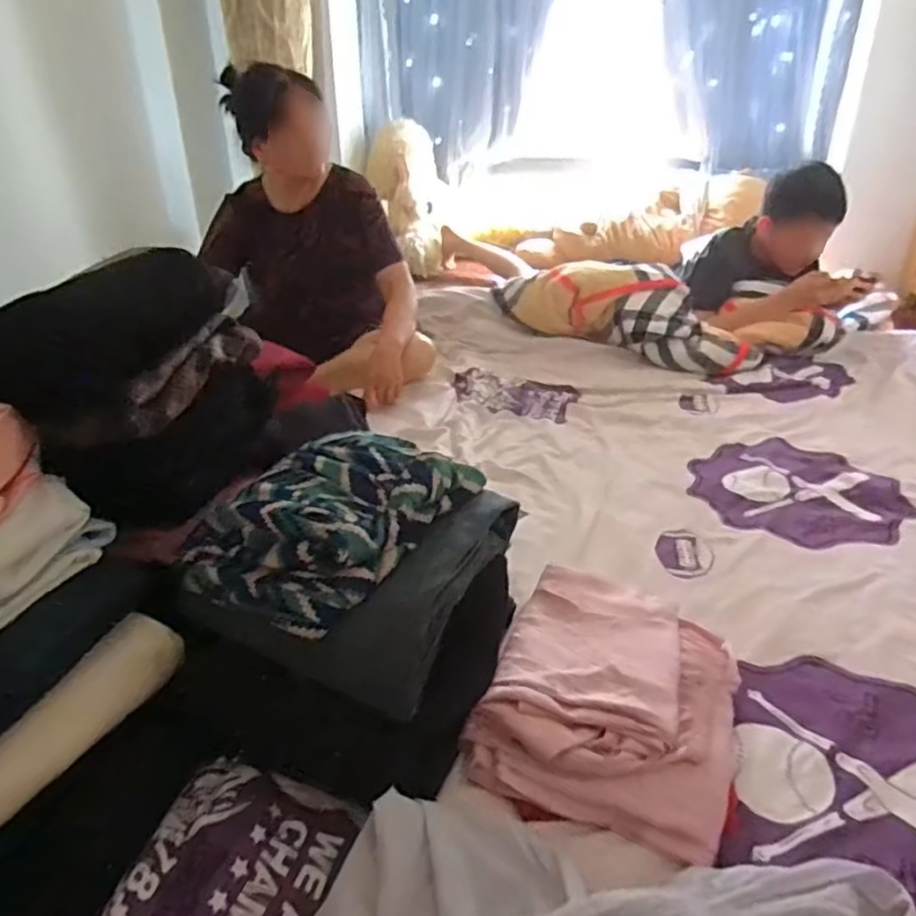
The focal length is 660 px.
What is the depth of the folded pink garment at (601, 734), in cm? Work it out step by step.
Edge pixels: (470, 716), (728, 810)
True size: about 27.3 cm
Size in pixels = sqrt((728 - 470)^2 + (810 - 716)^2) = 275 px
Depth = focal length * true size / size in pixels = 660 * 27.3 / 275 = 65.5 cm
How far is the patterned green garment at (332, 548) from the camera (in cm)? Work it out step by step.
Edge pixels: (184, 585), (485, 479)
True size: about 31.8 cm
Size in pixels = sqrt((485 - 184)^2 + (585 - 479)^2) = 319 px
Depth = focal length * true size / size in pixels = 660 * 31.8 / 319 = 65.8 cm
